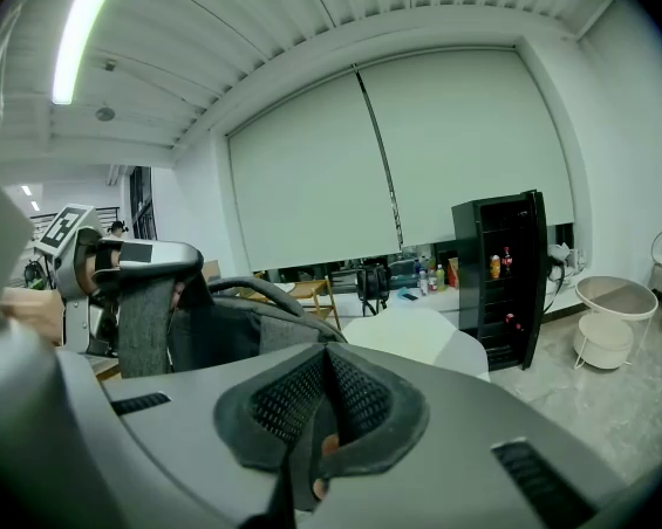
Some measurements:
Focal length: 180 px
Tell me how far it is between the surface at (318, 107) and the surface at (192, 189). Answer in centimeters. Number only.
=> 192.9
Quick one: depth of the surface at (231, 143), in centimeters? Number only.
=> 178.2
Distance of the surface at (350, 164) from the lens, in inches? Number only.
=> 54.7
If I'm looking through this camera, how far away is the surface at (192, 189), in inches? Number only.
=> 75.8
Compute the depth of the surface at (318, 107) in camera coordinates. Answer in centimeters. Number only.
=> 134.2
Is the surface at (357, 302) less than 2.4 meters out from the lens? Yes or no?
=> Yes
